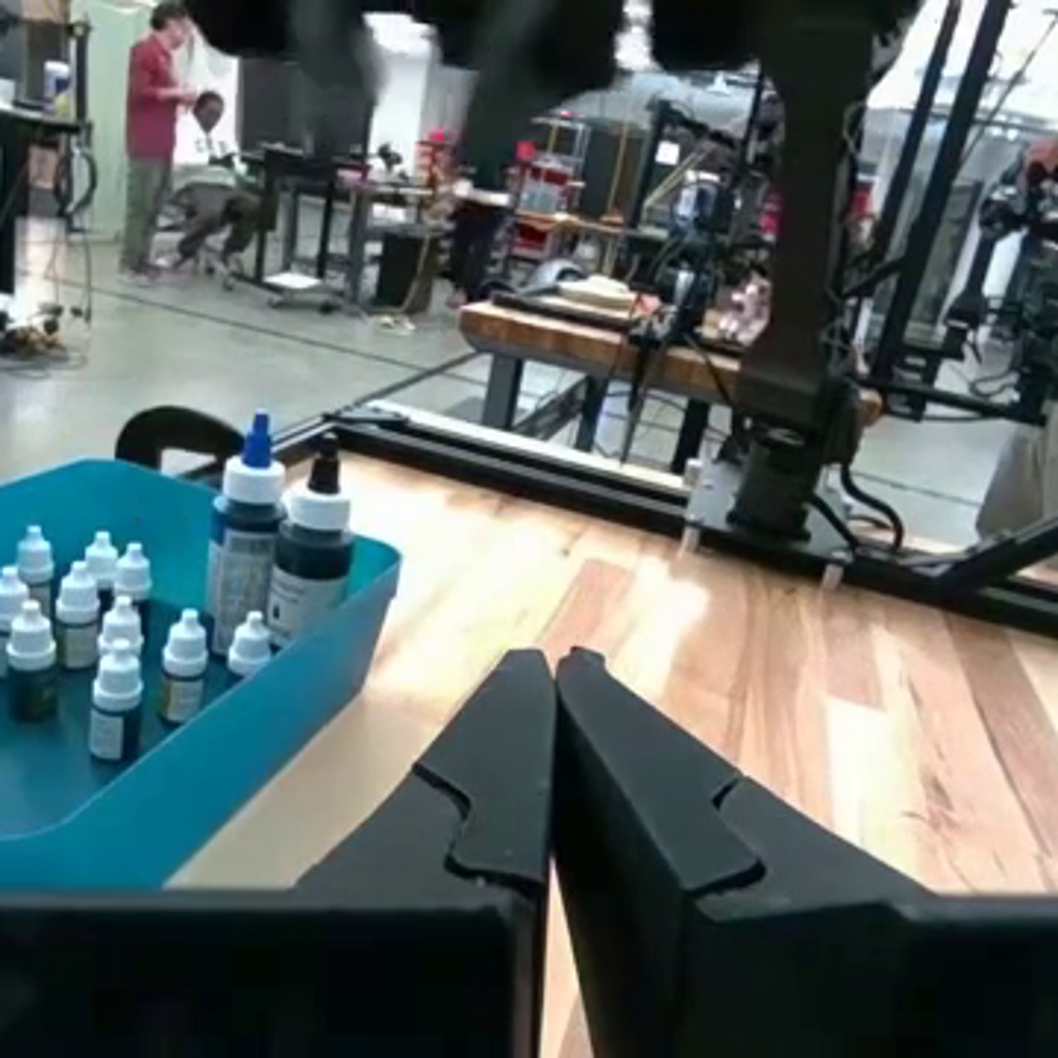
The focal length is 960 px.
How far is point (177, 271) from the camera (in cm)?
454.4
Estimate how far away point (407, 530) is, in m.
0.70
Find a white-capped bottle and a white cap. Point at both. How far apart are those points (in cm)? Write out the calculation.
White-capped bottle: at (77, 606), depth ~ 42.6 cm
White cap: at (183, 659), depth ~ 40.3 cm
Difference in the image plane ~ 5.8 cm
Depth difference = 42.6 - 40.3 = 2.3 cm
Total distance = sqrt(difference in the image plane**2 + depth difference**2) = sqrt(5.8**2 + 2.3**2) = 6.2 cm
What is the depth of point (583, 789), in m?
0.08
